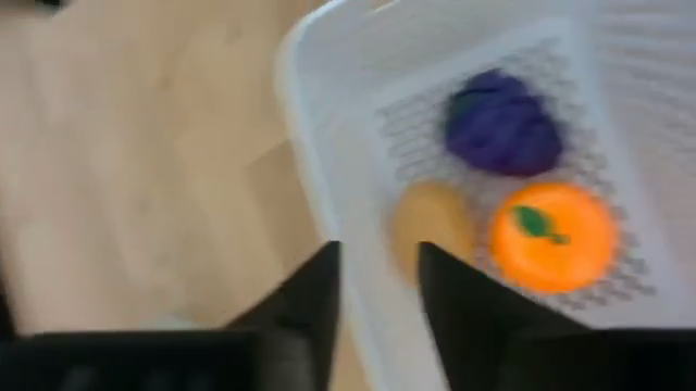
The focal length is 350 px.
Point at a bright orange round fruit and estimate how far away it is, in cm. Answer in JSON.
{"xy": [555, 234], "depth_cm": 16.3}
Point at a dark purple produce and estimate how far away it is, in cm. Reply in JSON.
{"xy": [501, 130], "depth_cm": 16.3}
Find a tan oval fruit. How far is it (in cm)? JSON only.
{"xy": [431, 218], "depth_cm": 18.9}
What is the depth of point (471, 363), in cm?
7.2
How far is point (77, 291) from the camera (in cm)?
31.4
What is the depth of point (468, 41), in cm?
19.2
